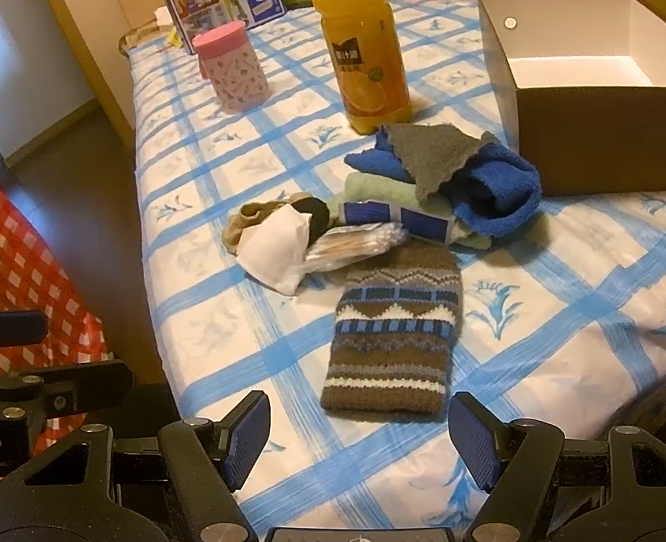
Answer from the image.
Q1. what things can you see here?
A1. there's a knitted item, some folded cloths, a bottle, a lidded cup, an open box and a few small bits on a table.

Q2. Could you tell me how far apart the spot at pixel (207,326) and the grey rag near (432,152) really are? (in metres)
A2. 0.252 metres

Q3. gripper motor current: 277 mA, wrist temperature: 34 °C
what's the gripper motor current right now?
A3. the gripper motor current is 277 mA.

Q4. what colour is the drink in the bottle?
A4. it's orange.

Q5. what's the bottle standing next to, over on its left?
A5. the cup with a lid

